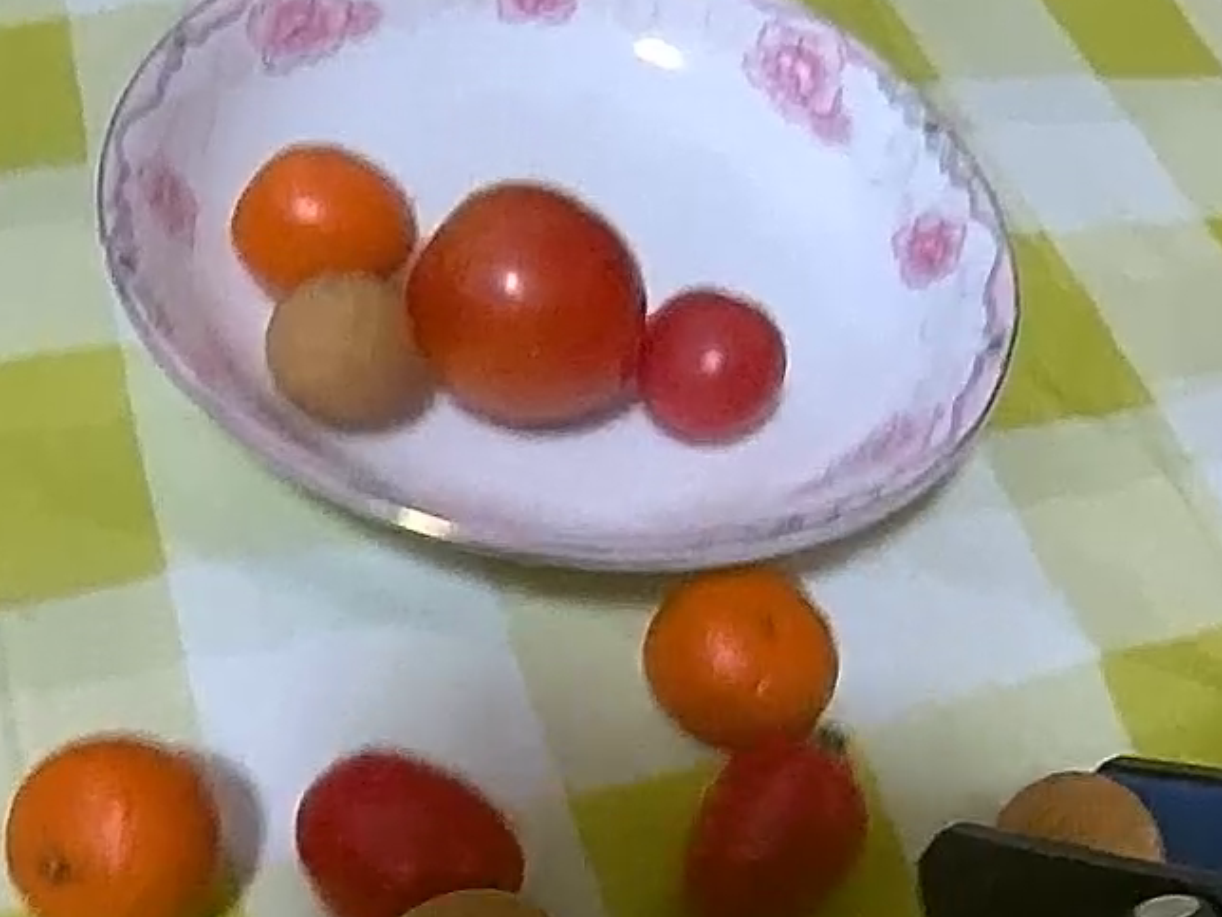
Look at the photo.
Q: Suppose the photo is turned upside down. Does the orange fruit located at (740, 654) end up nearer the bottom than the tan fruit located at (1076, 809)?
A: yes
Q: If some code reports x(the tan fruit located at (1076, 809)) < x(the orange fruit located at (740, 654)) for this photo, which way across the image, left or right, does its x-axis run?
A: left
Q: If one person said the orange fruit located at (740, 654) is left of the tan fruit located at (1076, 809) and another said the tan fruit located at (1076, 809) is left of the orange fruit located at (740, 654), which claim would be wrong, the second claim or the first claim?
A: the second claim
